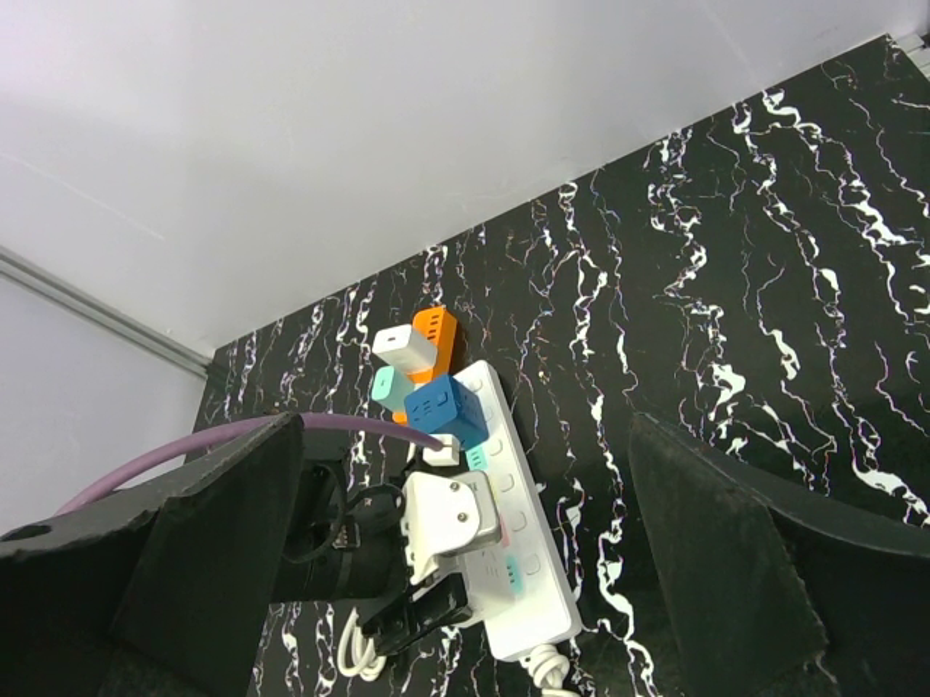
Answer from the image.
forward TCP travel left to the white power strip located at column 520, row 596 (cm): 7.6
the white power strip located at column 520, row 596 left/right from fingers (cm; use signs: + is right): 4.6
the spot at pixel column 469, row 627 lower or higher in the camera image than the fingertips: lower
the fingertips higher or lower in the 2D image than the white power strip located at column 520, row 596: higher
